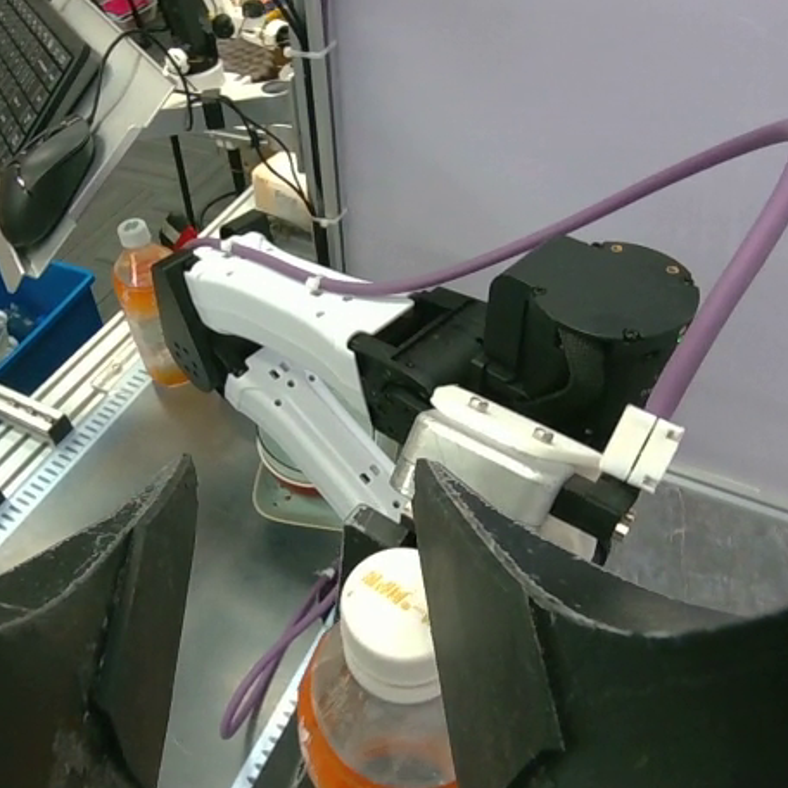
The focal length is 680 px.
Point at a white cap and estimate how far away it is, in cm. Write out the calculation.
Position in the image: (384, 616)
Edge pixels: (373, 555), (397, 702)
Span in the image = √((397 − 373)² + (702 − 555)²) = 149 px
Real span ≈ 3.3 cm
Depth = focal length × real span / span in the image = 680 × 3.3 / 149 = 15.1 cm
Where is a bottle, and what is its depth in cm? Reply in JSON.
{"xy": [135, 292], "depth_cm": 71.4}
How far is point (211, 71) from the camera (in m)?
1.221
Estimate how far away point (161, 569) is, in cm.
11.3
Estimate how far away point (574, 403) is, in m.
0.249
